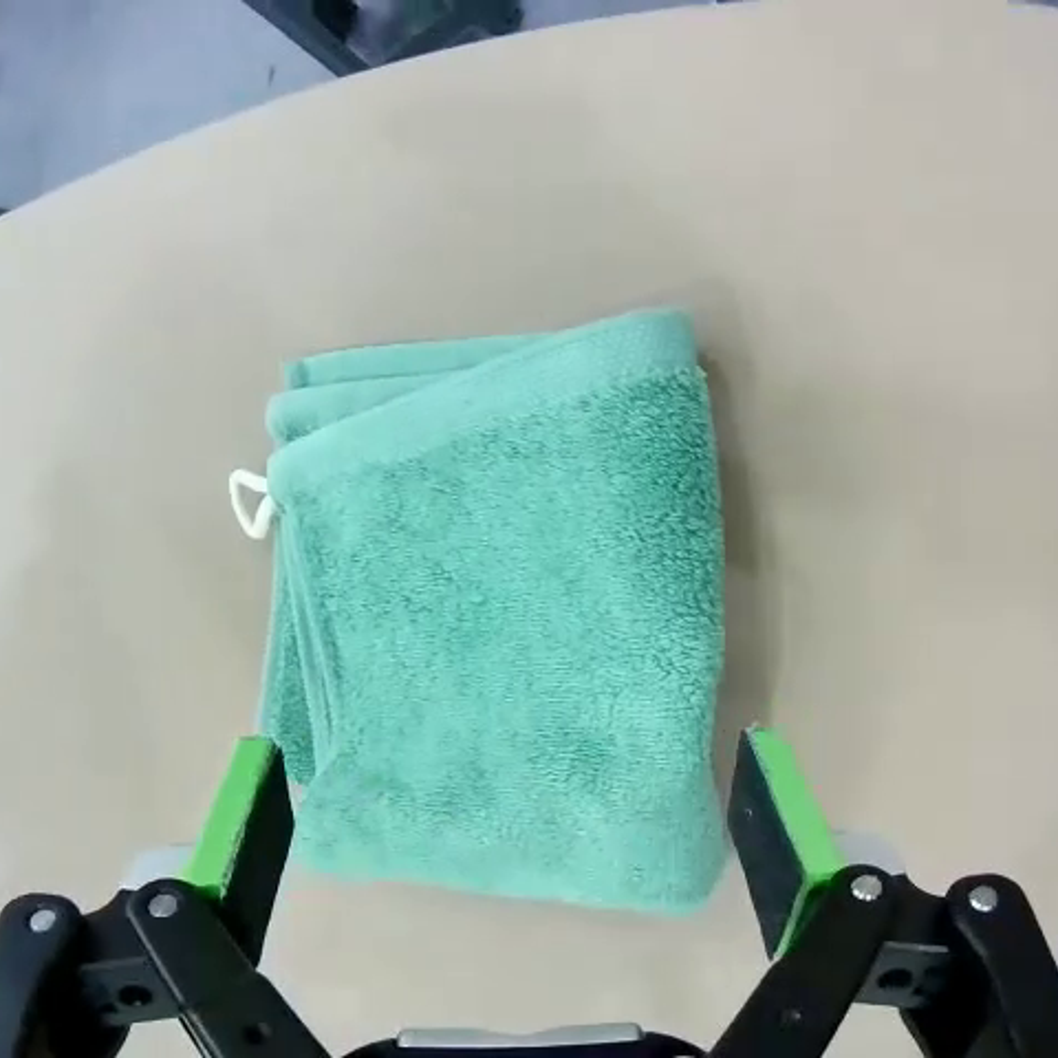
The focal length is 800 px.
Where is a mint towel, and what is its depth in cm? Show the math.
Location: (512, 640)
Edge pixels: (490, 337), (494, 892)
Span in pixels = sqrt((494 - 490)^2 + (892 - 337)^2) = 555 px
Physical span: about 18.9 cm
Depth = focal length * physical span / span in pixels = 800 * 18.9 / 555 = 27.2 cm
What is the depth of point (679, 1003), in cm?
25.4
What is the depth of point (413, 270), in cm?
29.7
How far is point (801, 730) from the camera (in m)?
0.235
